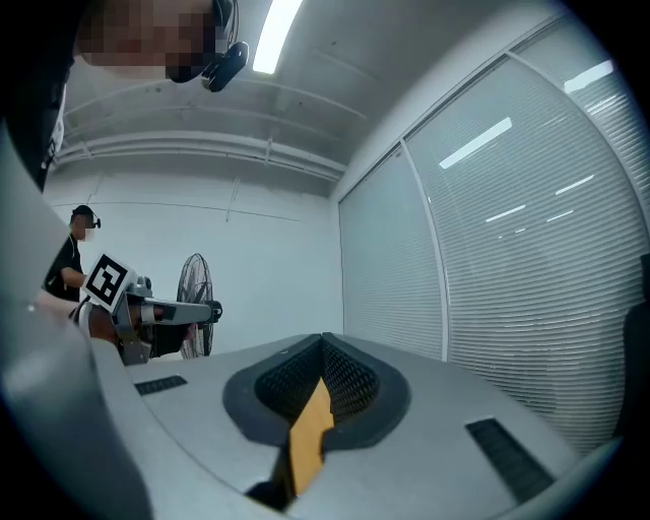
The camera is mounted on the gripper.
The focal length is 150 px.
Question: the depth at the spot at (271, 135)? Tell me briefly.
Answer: Roughly 201 cm.

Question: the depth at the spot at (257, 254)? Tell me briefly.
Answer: Roughly 171 cm.

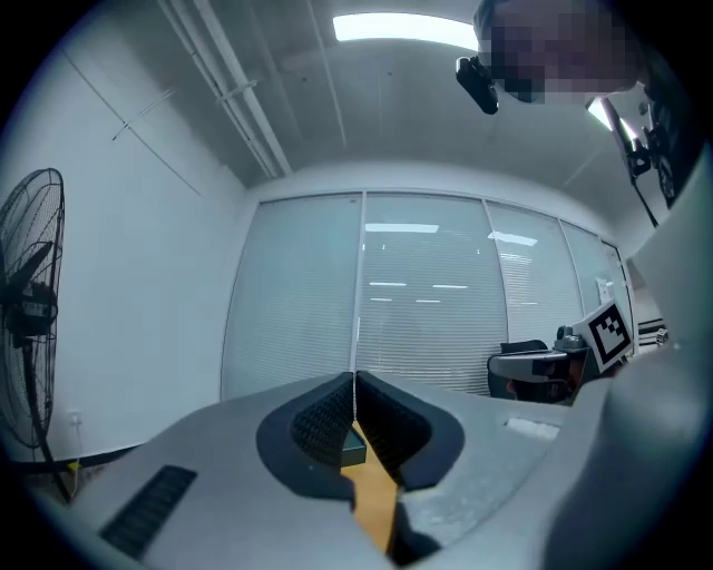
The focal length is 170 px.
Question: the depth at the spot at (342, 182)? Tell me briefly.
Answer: Roughly 148 cm.

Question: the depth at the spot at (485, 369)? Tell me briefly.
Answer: Roughly 88 cm.

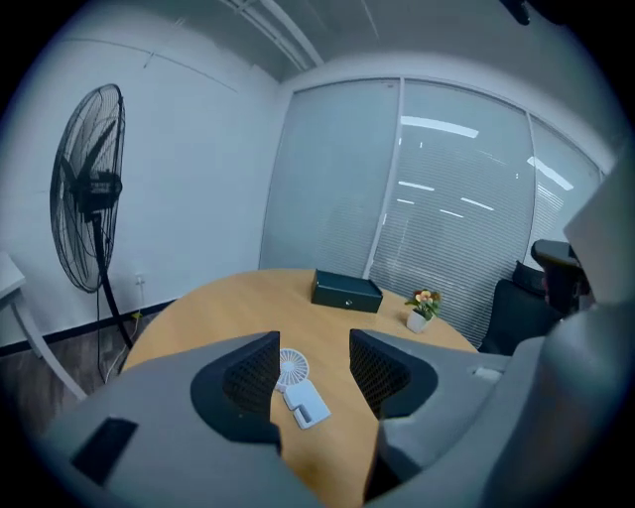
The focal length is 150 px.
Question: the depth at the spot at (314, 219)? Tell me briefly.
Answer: Roughly 124 cm.

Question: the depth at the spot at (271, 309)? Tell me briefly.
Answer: Roughly 41 cm.

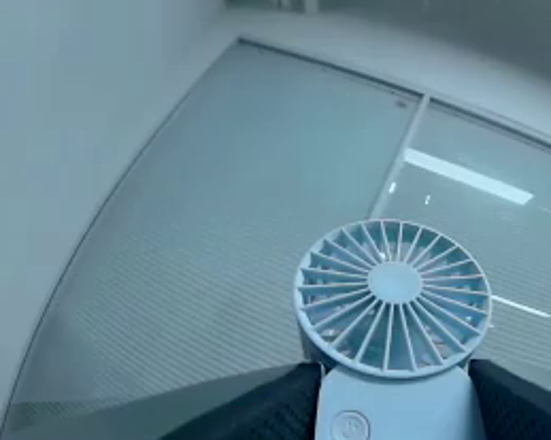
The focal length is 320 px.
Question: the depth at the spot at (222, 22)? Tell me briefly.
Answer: Roughly 188 cm.

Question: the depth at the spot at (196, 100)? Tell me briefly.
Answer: Roughly 165 cm.

